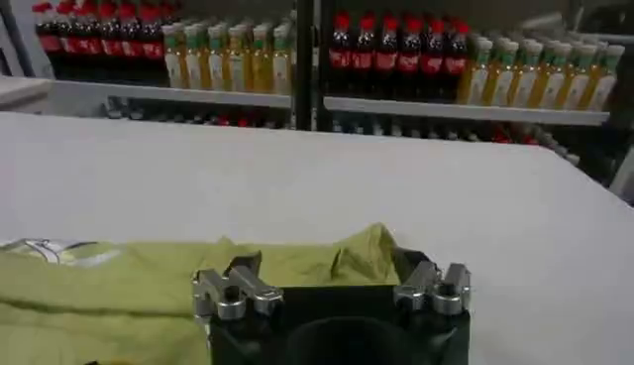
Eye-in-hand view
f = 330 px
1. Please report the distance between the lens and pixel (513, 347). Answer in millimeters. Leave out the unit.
242
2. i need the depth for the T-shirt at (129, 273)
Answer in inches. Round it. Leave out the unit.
11
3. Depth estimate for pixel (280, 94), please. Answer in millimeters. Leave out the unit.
1081
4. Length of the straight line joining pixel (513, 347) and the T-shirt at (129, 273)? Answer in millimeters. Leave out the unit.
320
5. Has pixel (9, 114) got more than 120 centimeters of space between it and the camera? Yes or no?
No.
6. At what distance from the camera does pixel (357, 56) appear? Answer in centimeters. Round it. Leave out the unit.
102
